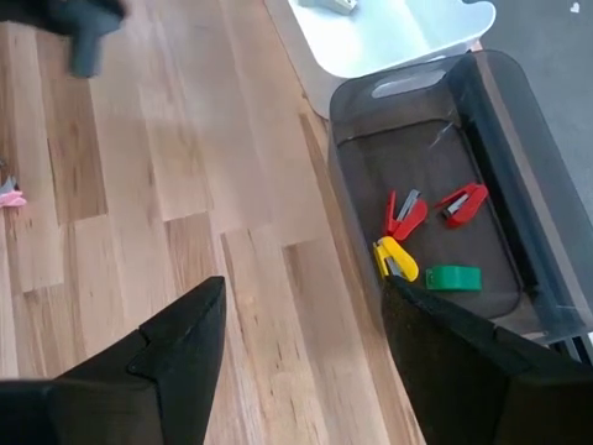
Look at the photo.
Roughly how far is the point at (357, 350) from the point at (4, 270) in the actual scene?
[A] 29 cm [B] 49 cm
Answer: [A]
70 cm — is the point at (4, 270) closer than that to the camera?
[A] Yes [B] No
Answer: [A]
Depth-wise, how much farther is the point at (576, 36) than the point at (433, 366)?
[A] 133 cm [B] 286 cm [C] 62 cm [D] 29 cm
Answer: [A]
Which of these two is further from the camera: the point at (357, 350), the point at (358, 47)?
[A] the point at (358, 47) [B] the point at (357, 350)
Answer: [A]
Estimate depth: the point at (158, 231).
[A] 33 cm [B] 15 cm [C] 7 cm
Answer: [A]
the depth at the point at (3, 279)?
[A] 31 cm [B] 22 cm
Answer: [A]
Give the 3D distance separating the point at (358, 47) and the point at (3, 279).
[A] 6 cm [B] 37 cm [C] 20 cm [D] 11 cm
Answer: [B]
